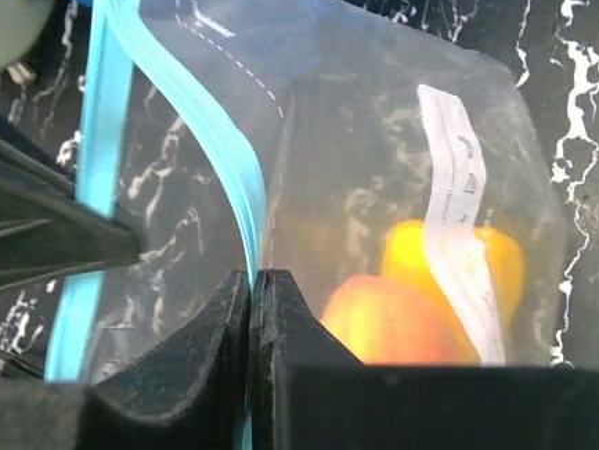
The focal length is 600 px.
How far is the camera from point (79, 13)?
60.8 centimetres

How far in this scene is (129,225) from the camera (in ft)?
0.75

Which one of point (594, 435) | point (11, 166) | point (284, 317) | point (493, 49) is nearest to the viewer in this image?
point (594, 435)

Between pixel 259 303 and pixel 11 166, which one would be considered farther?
pixel 11 166

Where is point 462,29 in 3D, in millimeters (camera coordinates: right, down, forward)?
(112, -135, 413)

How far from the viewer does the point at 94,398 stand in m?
0.04

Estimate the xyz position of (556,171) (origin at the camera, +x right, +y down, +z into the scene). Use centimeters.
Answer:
(15.9, -3.4, 37.3)

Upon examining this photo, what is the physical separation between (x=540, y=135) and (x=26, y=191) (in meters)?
0.30

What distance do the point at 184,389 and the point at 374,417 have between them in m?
0.05

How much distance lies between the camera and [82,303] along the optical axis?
0.24m

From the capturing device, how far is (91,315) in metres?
0.24

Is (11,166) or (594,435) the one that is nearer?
(594,435)

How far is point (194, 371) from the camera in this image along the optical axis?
8.5 centimetres

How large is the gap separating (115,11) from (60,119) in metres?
0.53

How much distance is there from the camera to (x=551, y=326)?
1.180 feet

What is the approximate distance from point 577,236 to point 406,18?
0.637ft

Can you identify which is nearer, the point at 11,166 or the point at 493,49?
the point at 11,166

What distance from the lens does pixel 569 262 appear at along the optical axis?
36.2 cm

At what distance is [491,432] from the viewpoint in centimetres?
3.2

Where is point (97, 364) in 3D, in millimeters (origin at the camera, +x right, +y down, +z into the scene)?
(-82, 56, 242)

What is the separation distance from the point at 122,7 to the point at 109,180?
113 mm

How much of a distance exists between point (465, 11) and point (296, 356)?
15.04 inches

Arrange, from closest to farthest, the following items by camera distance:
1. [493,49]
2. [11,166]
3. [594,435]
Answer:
[594,435], [11,166], [493,49]
